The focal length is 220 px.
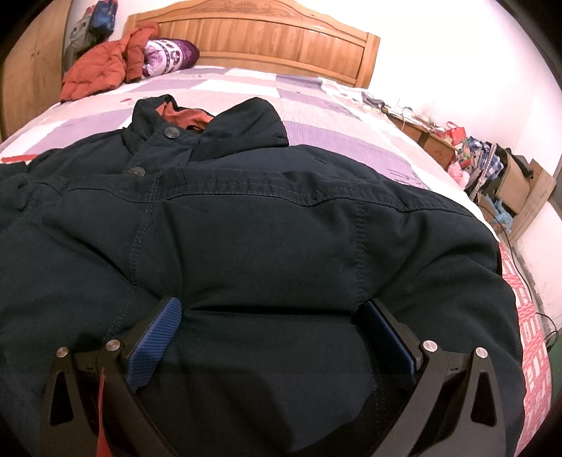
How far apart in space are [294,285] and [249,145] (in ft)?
0.53

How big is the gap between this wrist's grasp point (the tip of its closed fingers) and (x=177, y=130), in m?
0.21

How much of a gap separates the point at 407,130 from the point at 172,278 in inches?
69.06

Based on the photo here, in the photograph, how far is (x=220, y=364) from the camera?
8.5 centimetres

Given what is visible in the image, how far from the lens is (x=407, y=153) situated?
0.54 m

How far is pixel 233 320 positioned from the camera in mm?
106

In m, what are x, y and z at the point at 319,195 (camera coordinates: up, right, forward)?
(0.024, 0.024, 0.121)

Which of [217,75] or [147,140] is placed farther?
[217,75]

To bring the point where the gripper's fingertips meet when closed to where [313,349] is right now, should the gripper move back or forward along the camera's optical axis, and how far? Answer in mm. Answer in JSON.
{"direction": "back", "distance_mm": 34}

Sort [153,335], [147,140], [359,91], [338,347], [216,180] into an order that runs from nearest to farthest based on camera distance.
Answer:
[153,335] < [338,347] < [216,180] < [147,140] < [359,91]

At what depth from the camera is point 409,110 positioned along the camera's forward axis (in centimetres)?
133.6

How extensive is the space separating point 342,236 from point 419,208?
6.1 cm

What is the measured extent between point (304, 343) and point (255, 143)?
0.20 metres

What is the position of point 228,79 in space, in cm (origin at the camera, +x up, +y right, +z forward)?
(76.2, -24.0, 83.5)

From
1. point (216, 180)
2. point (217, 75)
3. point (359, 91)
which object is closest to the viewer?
point (216, 180)

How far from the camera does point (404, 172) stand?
1.255 feet

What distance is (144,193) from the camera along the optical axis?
119mm

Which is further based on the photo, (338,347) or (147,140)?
(147,140)

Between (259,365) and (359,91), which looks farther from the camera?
(359,91)

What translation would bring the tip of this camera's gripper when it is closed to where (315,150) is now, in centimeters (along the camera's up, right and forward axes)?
(13.3, 4.1, 10.0)

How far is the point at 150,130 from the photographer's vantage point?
0.21 metres

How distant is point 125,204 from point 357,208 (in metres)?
0.14

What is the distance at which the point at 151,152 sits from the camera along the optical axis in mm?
183

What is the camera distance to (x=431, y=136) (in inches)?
50.74

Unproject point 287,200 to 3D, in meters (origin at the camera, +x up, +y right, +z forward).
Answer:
(0.020, 0.006, 0.119)

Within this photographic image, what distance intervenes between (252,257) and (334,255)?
0.04 meters

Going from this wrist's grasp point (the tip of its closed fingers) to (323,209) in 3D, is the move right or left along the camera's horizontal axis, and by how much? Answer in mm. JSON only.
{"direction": "right", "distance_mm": 24}
